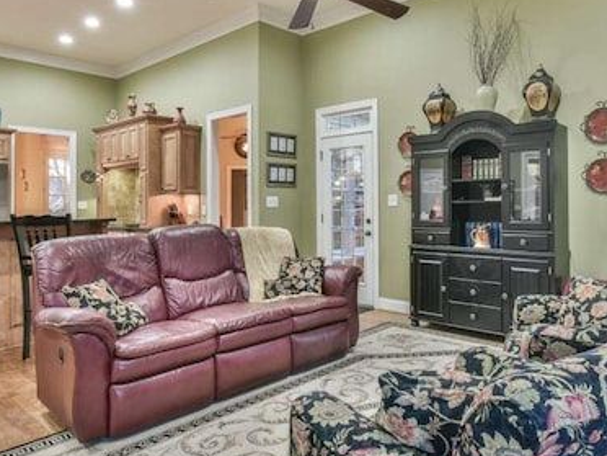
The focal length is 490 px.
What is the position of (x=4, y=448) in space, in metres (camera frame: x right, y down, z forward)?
(-1.52, 1.12, 2.77)

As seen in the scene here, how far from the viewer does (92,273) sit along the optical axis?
337 centimetres

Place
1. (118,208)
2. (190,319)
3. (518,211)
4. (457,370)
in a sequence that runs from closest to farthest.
(457,370) → (190,319) → (518,211) → (118,208)

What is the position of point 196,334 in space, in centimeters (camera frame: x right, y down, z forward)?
(-63, 63, 311)

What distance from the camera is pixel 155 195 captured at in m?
7.13

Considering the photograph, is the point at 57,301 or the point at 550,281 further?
the point at 550,281

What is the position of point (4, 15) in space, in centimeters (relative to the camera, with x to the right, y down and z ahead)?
(-368, -265, 633)

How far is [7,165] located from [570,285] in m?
7.24

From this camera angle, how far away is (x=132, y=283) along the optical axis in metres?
3.53

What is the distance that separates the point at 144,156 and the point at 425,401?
258 inches

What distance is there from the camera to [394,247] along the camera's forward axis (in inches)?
217

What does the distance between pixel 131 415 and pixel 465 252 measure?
9.90 feet

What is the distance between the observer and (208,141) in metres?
6.79

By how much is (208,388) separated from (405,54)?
3975 millimetres

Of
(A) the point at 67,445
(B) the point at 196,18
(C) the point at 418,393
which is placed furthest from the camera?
(B) the point at 196,18

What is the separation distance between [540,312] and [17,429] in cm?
304

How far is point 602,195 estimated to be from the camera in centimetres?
391

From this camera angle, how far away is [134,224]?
7407 millimetres

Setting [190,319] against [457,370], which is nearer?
[457,370]

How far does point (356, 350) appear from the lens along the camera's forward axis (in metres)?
4.17

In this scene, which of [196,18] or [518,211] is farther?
[196,18]

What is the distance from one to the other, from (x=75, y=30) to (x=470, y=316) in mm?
6219

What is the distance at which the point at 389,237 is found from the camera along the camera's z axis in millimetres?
5554
